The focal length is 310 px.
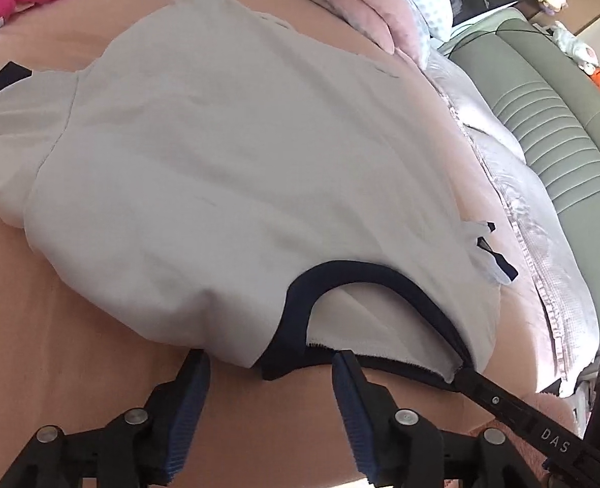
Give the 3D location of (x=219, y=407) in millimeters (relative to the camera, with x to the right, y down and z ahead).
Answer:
(-37, 77, 130)

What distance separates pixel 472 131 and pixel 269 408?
0.85m

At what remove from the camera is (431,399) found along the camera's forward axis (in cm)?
20.8

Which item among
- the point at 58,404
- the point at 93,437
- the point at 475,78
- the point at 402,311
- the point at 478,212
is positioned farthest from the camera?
the point at 475,78

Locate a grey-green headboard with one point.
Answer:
[578, 141]

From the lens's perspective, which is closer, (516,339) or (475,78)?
(516,339)

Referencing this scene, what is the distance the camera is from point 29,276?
103 millimetres

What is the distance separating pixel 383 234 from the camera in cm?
23.1

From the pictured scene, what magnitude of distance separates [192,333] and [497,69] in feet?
4.91

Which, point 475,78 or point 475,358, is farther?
point 475,78

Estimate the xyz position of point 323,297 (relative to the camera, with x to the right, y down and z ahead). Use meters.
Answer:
(0.014, 0.030, 0.177)

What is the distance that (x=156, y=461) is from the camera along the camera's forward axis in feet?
0.18

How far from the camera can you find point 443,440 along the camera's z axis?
65 mm

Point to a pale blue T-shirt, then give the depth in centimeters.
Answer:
(222,171), 17.2 centimeters

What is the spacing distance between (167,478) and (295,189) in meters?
0.17

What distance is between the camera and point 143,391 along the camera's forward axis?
11.4 cm

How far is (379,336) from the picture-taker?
0.19m

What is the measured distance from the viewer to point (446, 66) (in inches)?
37.25

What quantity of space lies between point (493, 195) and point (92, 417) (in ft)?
2.48
